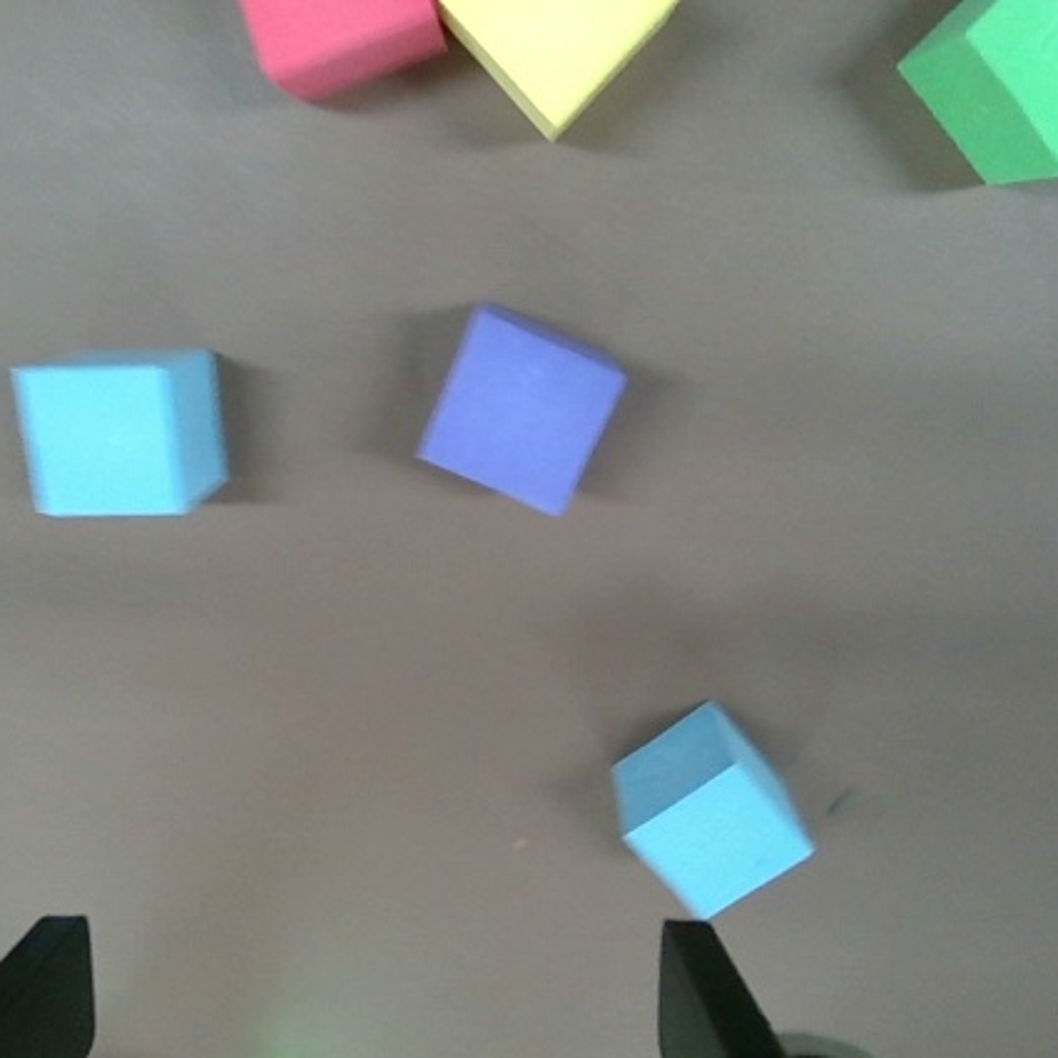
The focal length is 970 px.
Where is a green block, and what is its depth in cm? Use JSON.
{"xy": [1034, 85], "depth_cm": 31.7}
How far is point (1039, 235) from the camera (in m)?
0.39
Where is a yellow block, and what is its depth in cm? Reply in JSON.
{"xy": [553, 51], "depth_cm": 32.4}
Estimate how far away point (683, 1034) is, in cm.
13.7
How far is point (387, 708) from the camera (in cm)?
48.3
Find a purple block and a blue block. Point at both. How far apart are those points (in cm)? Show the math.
Purple block: at (531, 397), depth ~ 36.4 cm
Blue block: at (713, 822), depth ~ 42.1 cm
Gap across the image ~ 19.3 cm
Depth gap = 42.1 - 36.4 = 5.7 cm
Straight-line distance = sqrt(gap across the image**2 + depth gap**2) = sqrt(19.3**2 + 5.7**2) = 20.1 cm
